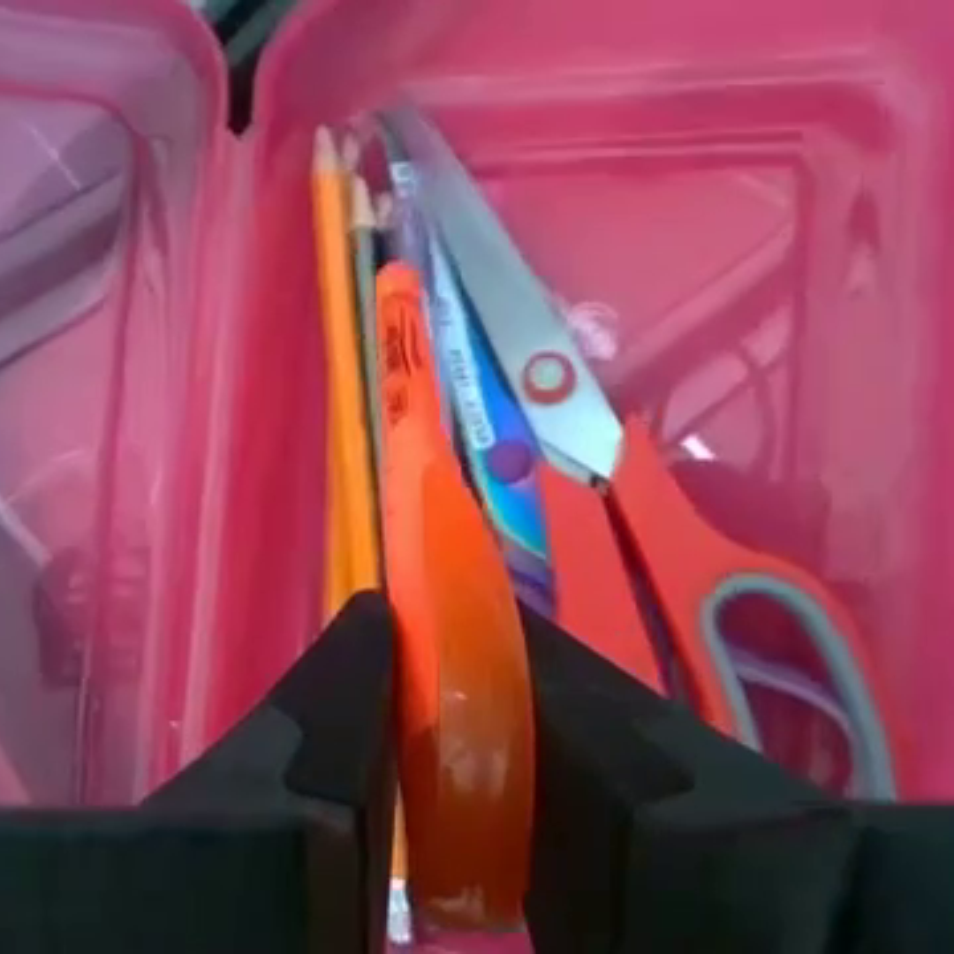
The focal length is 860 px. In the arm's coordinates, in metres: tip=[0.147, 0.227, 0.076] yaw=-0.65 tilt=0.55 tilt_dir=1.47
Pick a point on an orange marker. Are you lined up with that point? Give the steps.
Orange marker: at (454, 637)
Where the gripper would land: (440, 634)
Error right in the picture ≈ 0.007 m
Error up in the picture ≈ 0.000 m
Picture right, in the arm's axes = (cos(yaw), sin(yaw)) = (cos(-0.65), sin(-0.65)) = (0.796, -0.605)
Picture up, in the arm's axes = (-sin(yaw), cos(yaw)) = (0.605, 0.796)
Move = error right × picture right + error up × picture up = 0.007 × (0.796, -0.605) + 0.000 × (0.605, 0.796) = (0.006, -0.004) m
New position = tip + move = (0.147, 0.227) + (0.006, -0.004) = (0.153, 0.223) m
Length of the move = √(0.006² + (-0.004)²) = 0.007 m
Lined up (within 0.02 m)? 0.007 < 0.02, so yes
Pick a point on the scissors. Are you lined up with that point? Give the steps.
Scissors: at (671, 541)
Where the gripper would land: (440, 634)
Error right in the picture ≈ 0.031 m
Error up in the picture ≈ 0.014 m
Picture right, in the arm's axes = (cos(yaw), sin(yaw)) = (cos(-0.65), sin(-0.65)) = (0.796, -0.605)
Picture up, in the arm's axes = (-sin(yaw), cos(yaw)) = (0.605, 0.796)
Move = error right × picture right + error up × picture up = 0.031 × (0.796, -0.605) + 0.014 × (0.605, 0.796) = (0.033, -0.008) m
New position = tip + move = (0.147, 0.227) + (0.033, -0.008) = (0.180, 0.219) m
Length of the move = √(0.033² + (-0.008)²) = 0.034 m
Lined up (within 0.02 m)? 0.034 ≥ 0.02, so no
